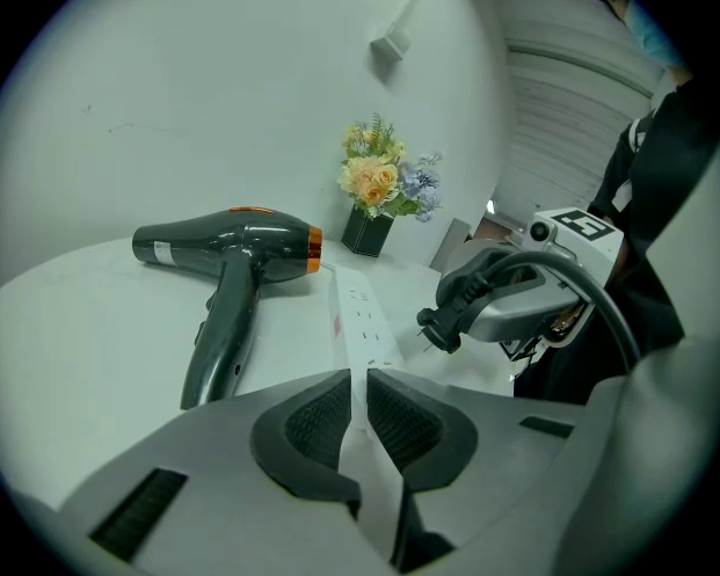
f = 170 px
Query: What's the camera depth reading for the power strip @ (363, 321)? Answer in m. Leave out the unit.
Result: 0.178
Query: What's the camera depth reading for the plug @ (437, 328)? Answer in m. Leave out the unit.
Result: 0.102
Query: What's the camera depth reading for point (437, 253)? Answer in m. Leave out the unit.
Result: 1.198
Query: What's the camera depth reading for point (401, 347)? Answer in m. Leave out the unit.
Result: 0.211
Query: What's the camera depth reading for point (489, 252)? Answer in m. Leave out the unit.
Result: 0.125
Query: What's the camera depth reading for point (205, 301)? Answer in m. Leave out the unit.
Result: 0.149
Query: I'd like to know the distance between the power strip @ (363, 321) and point (205, 301). Answer in m. Leave out the unit.
Result: 0.170
Query: Point (271, 319) vs point (253, 304): how much deeper into the scene is the first? Answer in m. Leave out the unit.
Result: 0.042
